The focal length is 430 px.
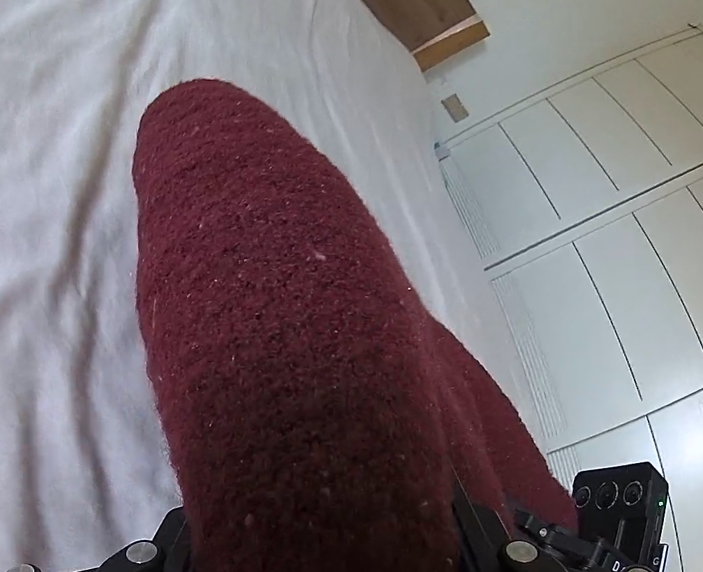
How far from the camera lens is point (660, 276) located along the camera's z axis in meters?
1.40

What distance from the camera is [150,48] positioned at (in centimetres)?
28.3

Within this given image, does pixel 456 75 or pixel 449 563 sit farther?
pixel 456 75

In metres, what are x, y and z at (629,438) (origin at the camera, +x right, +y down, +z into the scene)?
(1.026, 0.502, 1.266)

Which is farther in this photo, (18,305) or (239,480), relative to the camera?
(18,305)

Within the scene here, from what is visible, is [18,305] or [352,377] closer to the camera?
[352,377]

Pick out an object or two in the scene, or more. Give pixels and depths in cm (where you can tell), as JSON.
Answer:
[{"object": "wardrobe doors", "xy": [675, 276], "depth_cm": 136.0}, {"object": "dark red fuzzy knitted garment", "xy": [284, 332]}]

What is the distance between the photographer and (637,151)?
159.5 centimetres

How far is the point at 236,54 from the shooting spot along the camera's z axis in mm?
426

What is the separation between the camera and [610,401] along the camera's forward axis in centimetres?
137.7

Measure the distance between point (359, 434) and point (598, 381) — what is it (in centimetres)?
166.9

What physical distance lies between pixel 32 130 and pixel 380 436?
219mm

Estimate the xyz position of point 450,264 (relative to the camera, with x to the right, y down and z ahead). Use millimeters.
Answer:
(175, -41, 754)

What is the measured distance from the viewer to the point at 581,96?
183.9 centimetres

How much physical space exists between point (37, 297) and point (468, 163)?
2194mm

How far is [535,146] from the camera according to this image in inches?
75.13

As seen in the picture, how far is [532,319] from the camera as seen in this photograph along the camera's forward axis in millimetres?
1650

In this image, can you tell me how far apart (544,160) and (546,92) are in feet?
1.50
